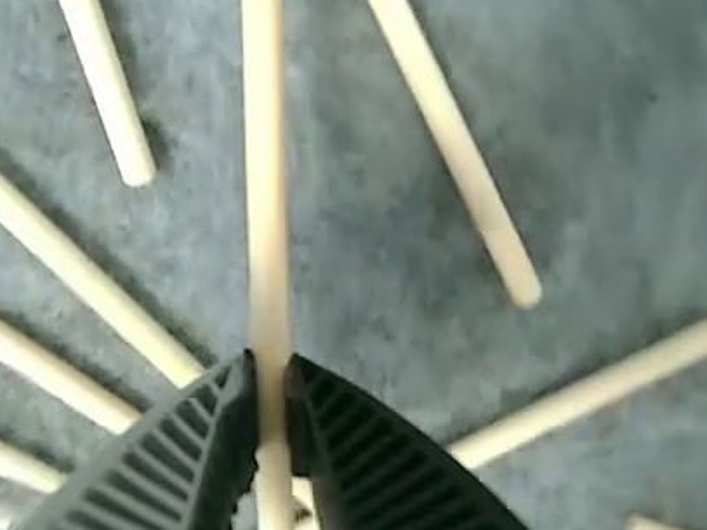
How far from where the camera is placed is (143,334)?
14.4 centimetres

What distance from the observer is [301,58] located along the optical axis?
0.439ft

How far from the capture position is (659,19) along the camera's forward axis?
0.133m

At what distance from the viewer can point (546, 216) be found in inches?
5.59

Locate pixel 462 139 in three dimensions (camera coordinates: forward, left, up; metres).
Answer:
(0.134, -0.019, 0.021)

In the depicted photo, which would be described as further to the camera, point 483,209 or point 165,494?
point 483,209

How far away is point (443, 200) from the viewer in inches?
5.55

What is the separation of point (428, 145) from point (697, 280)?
0.056 meters

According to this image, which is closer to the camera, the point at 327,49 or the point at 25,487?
the point at 327,49

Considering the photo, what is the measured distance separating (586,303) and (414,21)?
6.0 cm

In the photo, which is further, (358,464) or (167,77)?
(167,77)

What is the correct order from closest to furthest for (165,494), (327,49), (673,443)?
(165,494)
(327,49)
(673,443)

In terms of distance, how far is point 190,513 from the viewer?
93mm

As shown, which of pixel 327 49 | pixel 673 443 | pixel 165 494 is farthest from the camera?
pixel 673 443

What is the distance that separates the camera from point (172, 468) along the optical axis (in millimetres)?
99

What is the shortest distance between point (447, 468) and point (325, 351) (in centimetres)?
5.4

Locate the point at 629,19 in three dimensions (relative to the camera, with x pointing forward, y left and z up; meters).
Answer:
(0.133, -0.046, 0.040)

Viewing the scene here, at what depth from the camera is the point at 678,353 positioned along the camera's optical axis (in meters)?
0.146

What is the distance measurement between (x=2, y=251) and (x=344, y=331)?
0.212 ft

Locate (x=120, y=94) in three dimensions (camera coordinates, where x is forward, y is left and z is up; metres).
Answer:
(0.132, 0.039, 0.028)

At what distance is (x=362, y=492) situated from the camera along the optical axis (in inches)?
3.82
